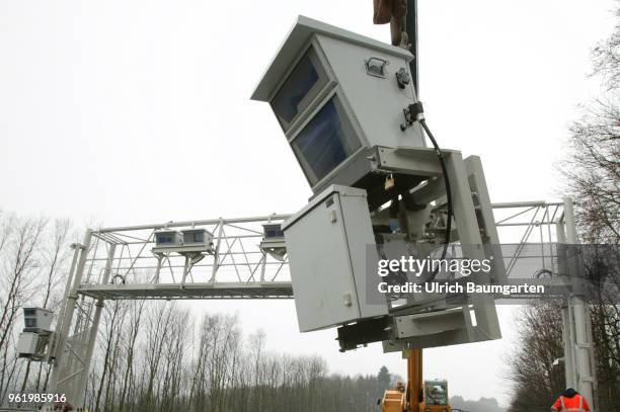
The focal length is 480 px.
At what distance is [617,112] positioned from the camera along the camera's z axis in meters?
11.5

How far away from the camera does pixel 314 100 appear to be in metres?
3.87

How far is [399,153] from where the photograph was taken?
352 centimetres

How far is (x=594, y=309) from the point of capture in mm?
22938

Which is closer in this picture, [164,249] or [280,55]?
[280,55]

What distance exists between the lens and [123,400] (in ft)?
89.1

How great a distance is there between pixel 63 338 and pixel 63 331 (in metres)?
0.24

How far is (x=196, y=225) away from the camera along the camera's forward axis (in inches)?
612

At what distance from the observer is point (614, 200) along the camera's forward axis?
39.6ft

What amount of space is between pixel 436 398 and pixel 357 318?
489 inches

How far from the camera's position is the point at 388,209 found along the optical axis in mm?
4266

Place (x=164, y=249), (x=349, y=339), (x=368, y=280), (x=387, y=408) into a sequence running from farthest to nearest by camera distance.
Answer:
(x=164, y=249) > (x=387, y=408) > (x=349, y=339) > (x=368, y=280)

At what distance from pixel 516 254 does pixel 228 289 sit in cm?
803

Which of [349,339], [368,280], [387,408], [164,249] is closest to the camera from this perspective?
[368,280]

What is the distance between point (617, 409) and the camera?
23.2m

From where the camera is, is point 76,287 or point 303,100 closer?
point 303,100

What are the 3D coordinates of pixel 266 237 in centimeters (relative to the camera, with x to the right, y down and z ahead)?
(-127, 93, 1415)

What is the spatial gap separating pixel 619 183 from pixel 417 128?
10815 mm

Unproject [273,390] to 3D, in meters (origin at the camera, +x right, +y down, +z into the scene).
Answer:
(-3.55, 17.69, 45.84)

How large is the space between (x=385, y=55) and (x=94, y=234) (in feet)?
51.5

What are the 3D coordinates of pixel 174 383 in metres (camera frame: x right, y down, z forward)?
(-8.67, 11.37, 30.64)

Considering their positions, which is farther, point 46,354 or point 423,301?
point 46,354

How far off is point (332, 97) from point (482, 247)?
1.59 metres
